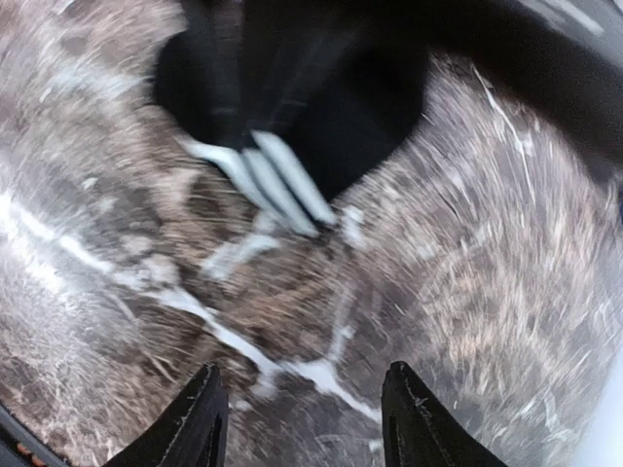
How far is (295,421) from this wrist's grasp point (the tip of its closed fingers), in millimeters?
56

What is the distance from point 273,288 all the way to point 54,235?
0.305 feet

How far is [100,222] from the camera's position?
0.113 meters

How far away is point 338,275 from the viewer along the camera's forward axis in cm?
14.9

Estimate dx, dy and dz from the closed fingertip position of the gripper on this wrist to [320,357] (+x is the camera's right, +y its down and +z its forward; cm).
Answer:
(0.8, 0.4, 5.0)

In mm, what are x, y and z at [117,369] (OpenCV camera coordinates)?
(-74, 54, 111)

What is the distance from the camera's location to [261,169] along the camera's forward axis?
12.2 centimetres

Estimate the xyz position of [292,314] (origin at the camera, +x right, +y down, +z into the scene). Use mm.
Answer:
(-4, 35, 140)

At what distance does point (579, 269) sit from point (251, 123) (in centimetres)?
33.2

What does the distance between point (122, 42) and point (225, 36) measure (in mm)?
61

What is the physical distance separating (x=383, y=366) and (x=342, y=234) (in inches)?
2.75

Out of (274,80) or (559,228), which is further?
(559,228)

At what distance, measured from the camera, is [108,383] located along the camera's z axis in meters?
0.109

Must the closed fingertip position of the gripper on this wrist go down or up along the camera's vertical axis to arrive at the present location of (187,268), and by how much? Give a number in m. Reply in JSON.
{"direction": "up", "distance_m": 0.038}

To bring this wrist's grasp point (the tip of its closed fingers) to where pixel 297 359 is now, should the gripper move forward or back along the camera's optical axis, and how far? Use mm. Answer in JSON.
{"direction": "forward", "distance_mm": 46}

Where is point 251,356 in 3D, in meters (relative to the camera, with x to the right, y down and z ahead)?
(-0.021, 0.052, 0.132)

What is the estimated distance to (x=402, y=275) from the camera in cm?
16.3

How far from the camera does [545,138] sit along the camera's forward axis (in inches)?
9.26

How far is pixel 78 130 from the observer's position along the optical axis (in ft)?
0.364

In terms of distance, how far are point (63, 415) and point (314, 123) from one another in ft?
0.562

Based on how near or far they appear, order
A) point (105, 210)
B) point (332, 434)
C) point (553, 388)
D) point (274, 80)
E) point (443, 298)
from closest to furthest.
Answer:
point (274, 80)
point (105, 210)
point (332, 434)
point (443, 298)
point (553, 388)

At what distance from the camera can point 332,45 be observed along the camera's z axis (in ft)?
0.296

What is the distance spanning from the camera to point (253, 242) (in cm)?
13.6

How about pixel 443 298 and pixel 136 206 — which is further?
pixel 443 298

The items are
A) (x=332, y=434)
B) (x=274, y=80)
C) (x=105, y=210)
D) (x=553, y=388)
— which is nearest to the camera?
(x=274, y=80)

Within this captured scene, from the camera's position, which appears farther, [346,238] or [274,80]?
[346,238]

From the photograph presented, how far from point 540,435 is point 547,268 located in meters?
0.166
